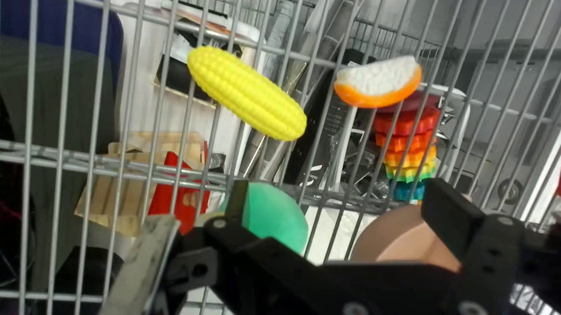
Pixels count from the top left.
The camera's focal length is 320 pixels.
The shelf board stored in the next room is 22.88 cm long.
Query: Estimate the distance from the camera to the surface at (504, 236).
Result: 0.107 meters
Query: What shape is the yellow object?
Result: Long with rounded ends
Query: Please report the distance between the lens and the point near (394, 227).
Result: 0.237 meters
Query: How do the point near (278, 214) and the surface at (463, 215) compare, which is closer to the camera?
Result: the surface at (463, 215)
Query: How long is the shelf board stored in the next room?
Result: 22.88 cm
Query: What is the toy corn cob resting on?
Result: The toy corn cob is on the wire rack.
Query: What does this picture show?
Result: A black gripper is near a wire rack that has toy food and other colourful objects on and behind it.
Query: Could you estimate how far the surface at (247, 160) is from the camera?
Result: 0.832 meters
